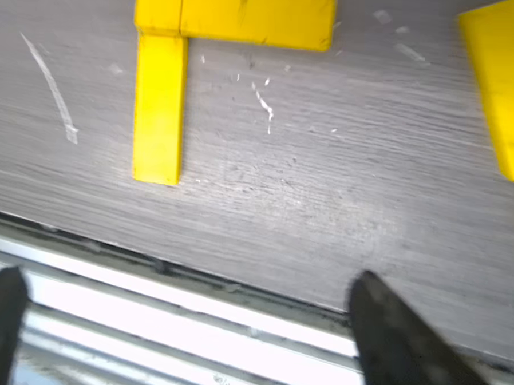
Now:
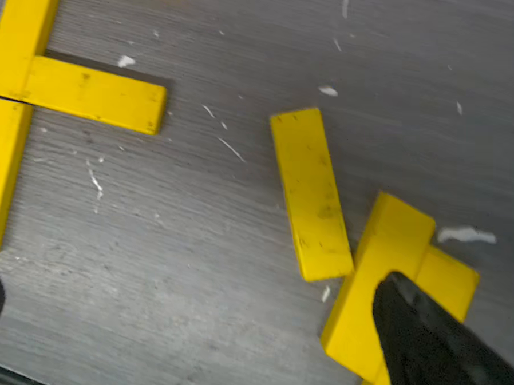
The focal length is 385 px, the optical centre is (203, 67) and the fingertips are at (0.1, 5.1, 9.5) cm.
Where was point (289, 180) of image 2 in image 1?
[492, 80]
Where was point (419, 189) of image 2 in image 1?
out of view
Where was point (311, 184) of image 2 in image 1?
out of view
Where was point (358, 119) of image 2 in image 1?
out of view
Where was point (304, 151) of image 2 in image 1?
[511, 47]
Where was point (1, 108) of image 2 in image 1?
[161, 45]
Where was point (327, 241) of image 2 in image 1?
out of view
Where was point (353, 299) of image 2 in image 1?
out of view
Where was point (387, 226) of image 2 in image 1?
out of view
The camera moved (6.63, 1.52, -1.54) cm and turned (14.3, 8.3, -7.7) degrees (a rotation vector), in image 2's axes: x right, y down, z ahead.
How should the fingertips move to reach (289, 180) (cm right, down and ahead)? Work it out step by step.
Same point in image 1: (492, 80)
Lens distortion: small
Without the rotation = (492, 80) rotated by (-14.3, -8.3, 7.7) degrees = (414, 207)
Disparity in x = 414 - 289 = 125 px
Pixels from centre = 414 - 203 = 211 px
Depth = (focal length · move right - pixels from centre · move ahead) / disparity = (385 · 6.63 - 211 · (-1.54)) / 125 = (2552.55 - (-324.94)) / 125 = 2877.49 / 125 = 23.0 cm
Right of the camera ≈ 5.2 cm
Down from the camera ≈ 6.3 cm
From the fingertips = (right, down, depth) - fingertips = (5.2, 6.3, 23.0) - (0.1, 5.1, 9.5) = (5.1, 1.2, 13.5) cm
Is that point where the fingertips would close? no
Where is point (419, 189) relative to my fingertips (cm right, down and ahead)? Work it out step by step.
Same point in image 1: out of view, so can't triangulate
Depth ≈ 23.3 cm
Right of the camera ≈ 13.1 cm
Down from the camera ≈ 6.9 cm
From the fingertips = (right, down, depth) - fingertips = (13.1, 6.9, 23.3) - (0.1, 5.1, 9.5) = (13.0, 1.8, 13.8) cm
Is that point where the fingertips would close? no
